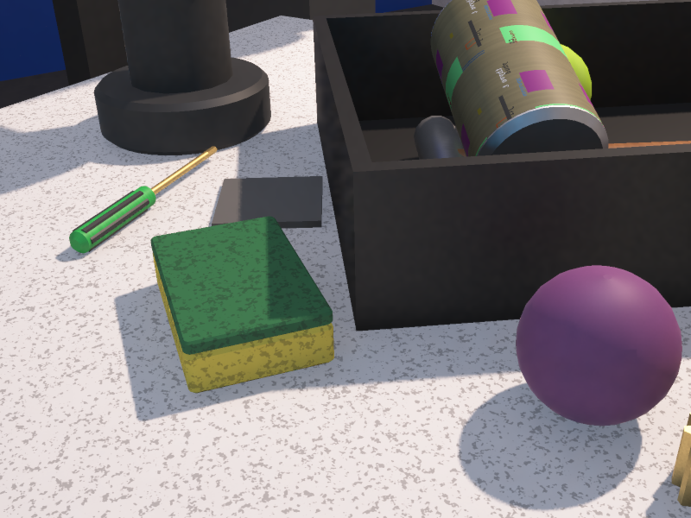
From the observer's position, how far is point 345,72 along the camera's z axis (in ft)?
1.80

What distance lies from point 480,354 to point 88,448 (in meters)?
0.16

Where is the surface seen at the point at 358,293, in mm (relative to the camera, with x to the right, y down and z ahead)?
(6, 14, 340)

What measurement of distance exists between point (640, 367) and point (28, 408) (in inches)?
8.80

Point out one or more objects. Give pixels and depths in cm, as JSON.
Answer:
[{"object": "tile", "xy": [271, 199], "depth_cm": 45.6}, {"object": "ball", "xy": [599, 345], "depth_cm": 26.2}]

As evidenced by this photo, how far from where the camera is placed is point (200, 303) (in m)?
0.33

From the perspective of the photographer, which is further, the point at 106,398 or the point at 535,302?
the point at 106,398

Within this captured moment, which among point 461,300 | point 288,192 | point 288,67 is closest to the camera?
point 461,300

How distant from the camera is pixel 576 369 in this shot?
265 millimetres

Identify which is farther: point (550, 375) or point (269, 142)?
point (269, 142)

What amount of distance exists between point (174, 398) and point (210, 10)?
0.30 m

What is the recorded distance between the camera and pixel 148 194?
45.2 cm

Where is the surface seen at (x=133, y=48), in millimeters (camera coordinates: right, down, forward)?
(-138, -137, 524)

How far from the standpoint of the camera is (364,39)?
54.0cm

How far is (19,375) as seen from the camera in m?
0.33

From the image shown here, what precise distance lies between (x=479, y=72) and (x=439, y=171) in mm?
110

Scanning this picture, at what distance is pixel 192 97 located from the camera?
1.710 feet

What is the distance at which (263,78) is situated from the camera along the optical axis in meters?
0.56
